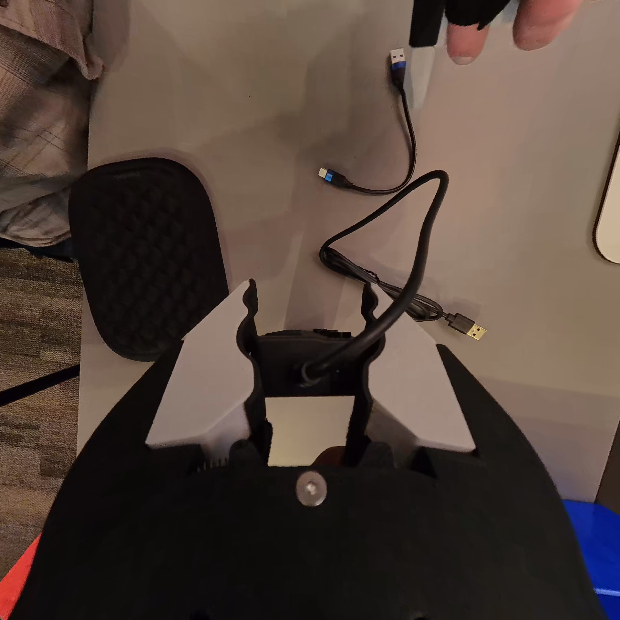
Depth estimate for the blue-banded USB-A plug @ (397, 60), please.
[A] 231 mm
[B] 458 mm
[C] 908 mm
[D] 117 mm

[A]

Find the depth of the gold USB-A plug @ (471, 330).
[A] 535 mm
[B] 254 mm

[B]

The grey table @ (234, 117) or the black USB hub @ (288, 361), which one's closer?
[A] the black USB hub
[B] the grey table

[A]

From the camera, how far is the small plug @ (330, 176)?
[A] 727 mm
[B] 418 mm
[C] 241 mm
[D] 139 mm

[C]

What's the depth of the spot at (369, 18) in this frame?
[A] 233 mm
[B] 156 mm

[A]

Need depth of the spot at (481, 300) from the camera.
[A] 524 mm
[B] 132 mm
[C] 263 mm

[C]

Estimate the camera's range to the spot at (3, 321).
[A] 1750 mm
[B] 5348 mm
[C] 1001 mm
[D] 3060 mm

[C]

